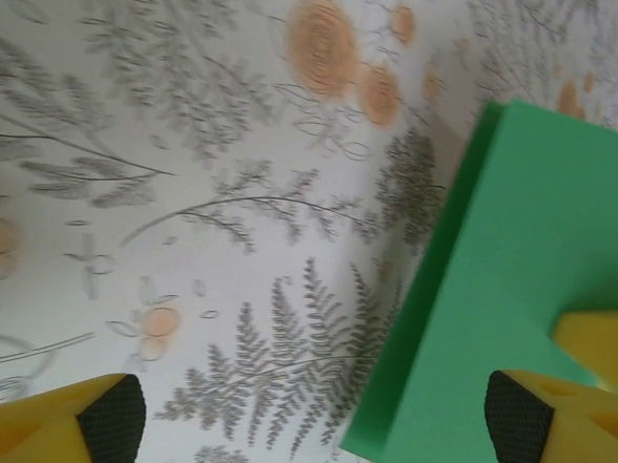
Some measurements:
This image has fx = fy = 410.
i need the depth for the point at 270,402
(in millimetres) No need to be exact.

187 mm

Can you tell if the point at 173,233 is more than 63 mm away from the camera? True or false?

True

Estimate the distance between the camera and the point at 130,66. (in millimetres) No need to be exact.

128 mm

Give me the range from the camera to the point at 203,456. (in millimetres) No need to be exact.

167 mm

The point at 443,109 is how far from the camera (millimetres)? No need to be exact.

240 mm

